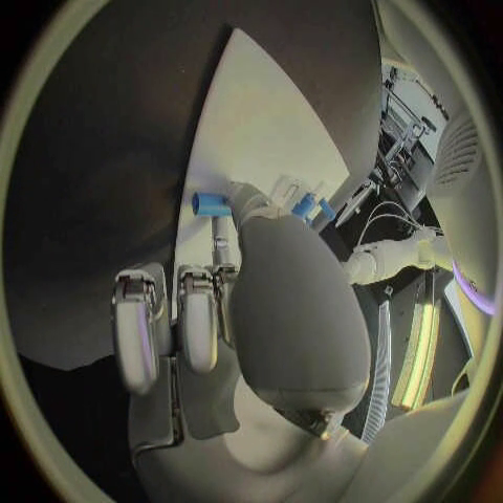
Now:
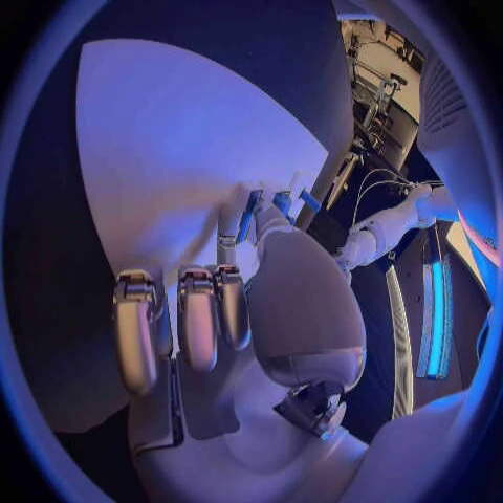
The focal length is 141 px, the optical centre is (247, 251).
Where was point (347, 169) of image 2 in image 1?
[362, 194]
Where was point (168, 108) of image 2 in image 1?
[263, 104]
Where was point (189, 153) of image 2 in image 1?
[263, 140]
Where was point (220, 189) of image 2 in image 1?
[271, 174]
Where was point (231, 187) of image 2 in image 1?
[277, 175]
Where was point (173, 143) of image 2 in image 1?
[258, 128]
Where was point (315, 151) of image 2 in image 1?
[339, 168]
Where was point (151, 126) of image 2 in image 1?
[250, 110]
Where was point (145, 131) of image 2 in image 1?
[246, 112]
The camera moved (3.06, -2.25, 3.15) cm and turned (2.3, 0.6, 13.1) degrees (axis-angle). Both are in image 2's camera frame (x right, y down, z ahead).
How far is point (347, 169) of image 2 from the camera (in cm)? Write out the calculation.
In image 1: (362, 194)
Lens distortion: too large to triangulate
Depth: about 128.7 cm
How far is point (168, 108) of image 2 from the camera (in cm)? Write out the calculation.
In image 1: (263, 104)
Lens distortion: too large to triangulate
Depth: about 4.8 cm
